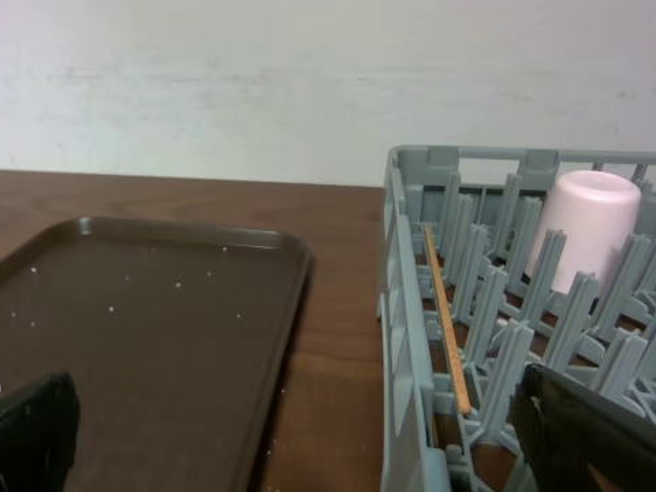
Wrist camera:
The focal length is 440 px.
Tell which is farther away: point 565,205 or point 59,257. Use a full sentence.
Between point 565,205 and point 59,257, the greater distance from the camera belongs to point 59,257.
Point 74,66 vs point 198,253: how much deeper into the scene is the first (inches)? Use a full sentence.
The range offset of point 74,66 beyond point 198,253 is 4.5 in.
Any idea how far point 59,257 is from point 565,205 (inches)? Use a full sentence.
As the crow flies, point 59,257 to point 565,205 is 18.5 in.
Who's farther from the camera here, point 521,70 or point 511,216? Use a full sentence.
Of the two, point 521,70 and point 511,216, the farther is point 521,70.
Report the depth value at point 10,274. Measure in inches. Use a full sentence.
In this image, the depth of point 10,274 is roughly 15.9 in.
